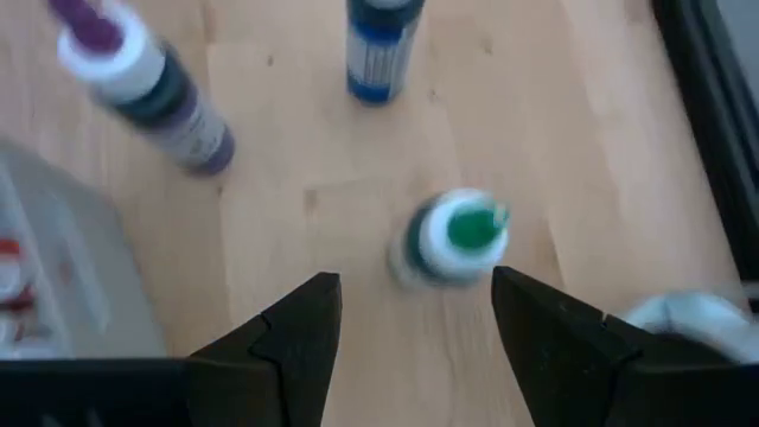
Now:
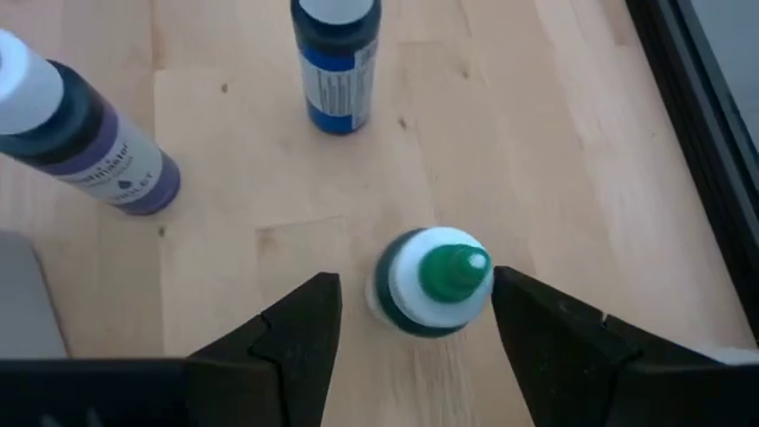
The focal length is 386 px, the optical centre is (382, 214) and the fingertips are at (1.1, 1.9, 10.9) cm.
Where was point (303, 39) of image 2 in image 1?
[354, 13]
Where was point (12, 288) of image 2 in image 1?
[100, 238]
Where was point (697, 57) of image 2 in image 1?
[711, 44]
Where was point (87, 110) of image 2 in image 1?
[177, 82]
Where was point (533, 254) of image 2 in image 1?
[548, 218]
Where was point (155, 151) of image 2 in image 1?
[218, 118]
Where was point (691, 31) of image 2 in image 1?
[708, 21]
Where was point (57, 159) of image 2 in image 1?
[153, 122]
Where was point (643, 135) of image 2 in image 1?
[652, 108]
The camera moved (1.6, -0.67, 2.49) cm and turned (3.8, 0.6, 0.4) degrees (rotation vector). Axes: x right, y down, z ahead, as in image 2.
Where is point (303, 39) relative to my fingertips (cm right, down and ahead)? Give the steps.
Match in image 1: (354, 13)
Lens distortion: small
With the camera's turn undone = (354, 13) rotated by (-3.8, -0.6, -0.4) degrees = (350, 45)
Disparity in x = 350 - 303 = 47 px
Pixels from centre = 350 - 382 = -32 px
Depth = (focal length · move right - pixels from centre · move ahead) / disparity = (386 · 1.6 - (-32) · 2.49) / 47 = (617.6 - (-79.68)) / 47 = 697.28 / 47 = 14.8 cm
Right of the camera = (x - centre x) · depth / focal length = (303 - 382) · 14.8 / 386 = -3.0 cm
Down from the camera = (y - centre y) · depth / focal length = (39 - 214) · 14.8 / 386 = -6.7 cm
Offset = (right, down, depth) - fingertips = (-3.0, -6.7, 14.8) - (1.1, 1.9, 10.9) = (-4.1, -8.6, 3.9) cm
If I closed now, would that point be between the fingertips? no
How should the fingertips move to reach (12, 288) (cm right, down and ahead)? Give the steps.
Match in image 1: (100, 238)
Lens distortion: small
With the camera's turn undone = (100, 238) rotated by (-3.8, -0.6, -0.4) degrees = (92, 266)
Disparity in x = 92 - 12 = 80 px
Pixels from centre = 92 - 382 = -290 px
Depth = (focal length · move right - pixels from centre · move ahead) / disparity = (386 · 1.6 - (-290) · 2.49) / 80 = (617.6 - (-722.1)) / 80 = 1339.7 / 80 = 16.7 cm
Right of the camera ≈ -16.2 cm
Down from the camera ≈ 3.3 cm
Offset = (right, down, depth) - fingertips = (-16.2, 3.3, 16.7) - (1.1, 1.9, 10.9) = (-17.3, 1.4, 5.8) cm
If I closed now, would that point be between the fingertips? no
